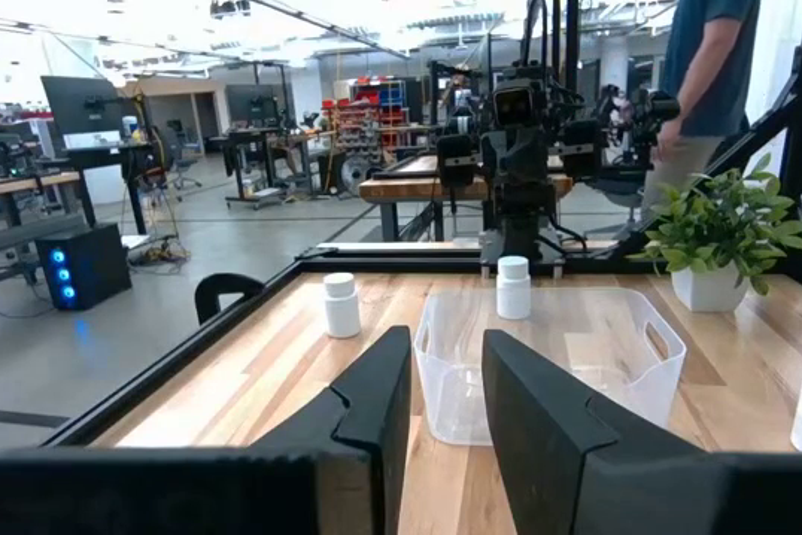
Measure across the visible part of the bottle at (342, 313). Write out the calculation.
Physical size ≈ 8.0 cm
Endpoints: (339, 273), (344, 336)
Size in pixels = sqrt((344 - 339)^2 + (336 - 273)^2) = 63 px
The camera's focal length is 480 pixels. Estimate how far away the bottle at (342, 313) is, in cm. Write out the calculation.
Depth = focal length * physical size / size in pixels = 480 * 8.0 / 63 = 61.0 cm
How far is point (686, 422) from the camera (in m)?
0.401
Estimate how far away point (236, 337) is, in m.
0.631
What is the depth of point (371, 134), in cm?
442.4
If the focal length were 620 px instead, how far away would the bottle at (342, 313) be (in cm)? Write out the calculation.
Depth = focal length * physical size / size in pixels = 620 * 8.0 / 63 = 78.7 cm
